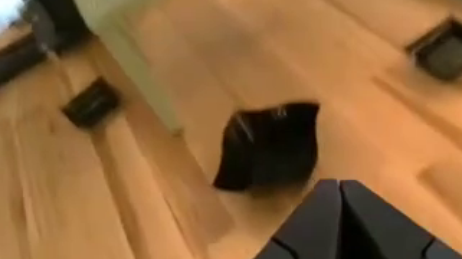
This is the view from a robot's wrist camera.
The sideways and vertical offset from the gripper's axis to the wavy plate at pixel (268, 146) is 39 mm to the left and 113 mm down.
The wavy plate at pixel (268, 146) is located 305 mm from the end effector's fingertips.
